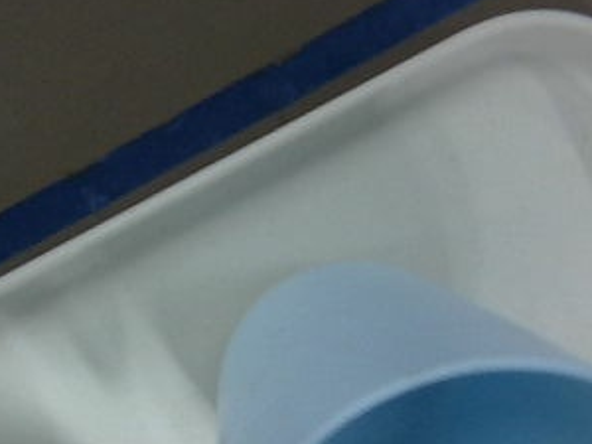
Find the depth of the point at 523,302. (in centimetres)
22 cm.
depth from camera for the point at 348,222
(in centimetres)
21 cm.
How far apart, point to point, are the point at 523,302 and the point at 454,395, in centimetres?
3 cm.
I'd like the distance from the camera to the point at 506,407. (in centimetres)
19 cm.
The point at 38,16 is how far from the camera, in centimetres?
19 cm.
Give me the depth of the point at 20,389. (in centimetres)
20 cm.
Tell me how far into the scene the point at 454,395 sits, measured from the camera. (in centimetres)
20 cm.
